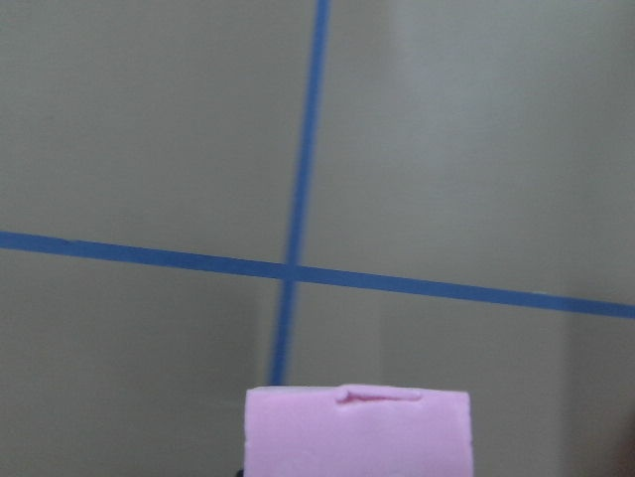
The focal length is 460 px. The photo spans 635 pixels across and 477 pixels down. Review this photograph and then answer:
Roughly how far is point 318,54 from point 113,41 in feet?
0.449

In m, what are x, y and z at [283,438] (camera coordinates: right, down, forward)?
(-0.010, 0.059, 0.136)

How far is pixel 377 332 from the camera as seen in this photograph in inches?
10.85

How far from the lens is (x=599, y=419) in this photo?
28.3cm

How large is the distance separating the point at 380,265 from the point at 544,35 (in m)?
0.240

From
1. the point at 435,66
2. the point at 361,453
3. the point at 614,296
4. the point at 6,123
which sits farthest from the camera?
the point at 435,66

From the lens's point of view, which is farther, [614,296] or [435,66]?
[435,66]

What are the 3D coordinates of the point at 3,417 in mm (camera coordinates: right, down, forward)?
(-159, 89, 231)

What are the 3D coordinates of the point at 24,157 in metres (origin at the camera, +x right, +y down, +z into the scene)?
(-0.172, -0.049, 0.270)

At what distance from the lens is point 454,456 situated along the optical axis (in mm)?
140

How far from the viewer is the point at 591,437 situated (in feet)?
0.917

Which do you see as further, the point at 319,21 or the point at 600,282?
the point at 319,21

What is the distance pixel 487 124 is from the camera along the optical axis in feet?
1.087

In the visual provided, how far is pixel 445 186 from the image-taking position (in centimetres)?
31.1

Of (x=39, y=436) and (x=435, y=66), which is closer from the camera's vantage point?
(x=39, y=436)

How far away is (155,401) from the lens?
24.5 cm

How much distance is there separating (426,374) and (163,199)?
7.42 inches

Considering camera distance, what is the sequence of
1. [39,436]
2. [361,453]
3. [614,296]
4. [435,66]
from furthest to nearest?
1. [435,66]
2. [614,296]
3. [39,436]
4. [361,453]

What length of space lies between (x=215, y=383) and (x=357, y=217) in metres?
0.131

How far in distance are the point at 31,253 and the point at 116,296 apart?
53mm

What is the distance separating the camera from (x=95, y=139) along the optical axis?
0.920 ft

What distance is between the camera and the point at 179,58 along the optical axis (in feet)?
1.004

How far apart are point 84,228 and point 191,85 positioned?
4.47 inches
